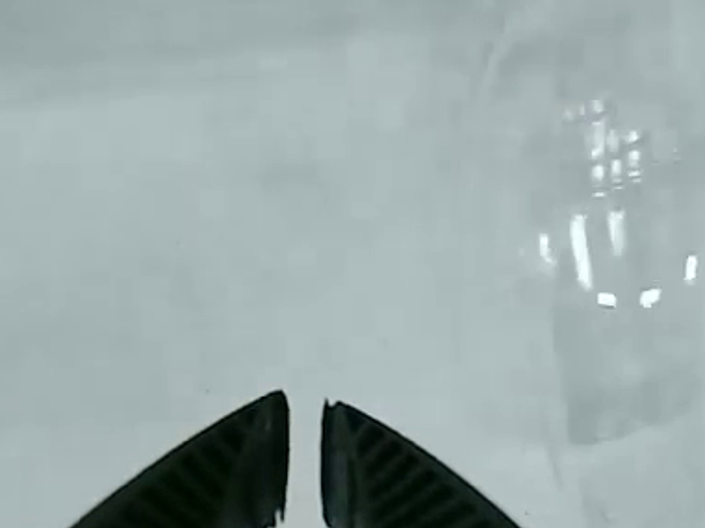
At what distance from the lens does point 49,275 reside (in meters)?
0.215

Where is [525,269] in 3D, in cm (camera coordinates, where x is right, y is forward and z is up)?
(4.7, 22.6, -0.2)

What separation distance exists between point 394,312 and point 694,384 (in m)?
0.103

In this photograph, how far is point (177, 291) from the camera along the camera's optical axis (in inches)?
8.52

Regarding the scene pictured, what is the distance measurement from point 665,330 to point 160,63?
0.160 meters

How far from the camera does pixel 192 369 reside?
23.2cm

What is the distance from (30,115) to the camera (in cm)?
19.3

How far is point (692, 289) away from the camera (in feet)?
0.783

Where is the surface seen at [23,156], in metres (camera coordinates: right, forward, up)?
(-0.078, 0.198, 0.025)

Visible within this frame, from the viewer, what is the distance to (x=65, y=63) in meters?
0.186

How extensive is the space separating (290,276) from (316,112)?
0.151 feet

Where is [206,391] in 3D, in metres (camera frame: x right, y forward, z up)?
(-0.042, 0.237, -0.037)

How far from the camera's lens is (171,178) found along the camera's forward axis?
0.199 meters

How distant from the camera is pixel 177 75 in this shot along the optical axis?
185 mm

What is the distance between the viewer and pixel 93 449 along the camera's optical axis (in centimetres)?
24.8

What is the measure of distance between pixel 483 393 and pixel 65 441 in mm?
126

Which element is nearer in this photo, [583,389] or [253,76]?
[253,76]

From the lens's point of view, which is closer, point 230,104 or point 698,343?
point 230,104

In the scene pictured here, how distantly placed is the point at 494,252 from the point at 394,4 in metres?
0.072

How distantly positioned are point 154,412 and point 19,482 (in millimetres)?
54

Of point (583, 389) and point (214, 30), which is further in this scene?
point (583, 389)
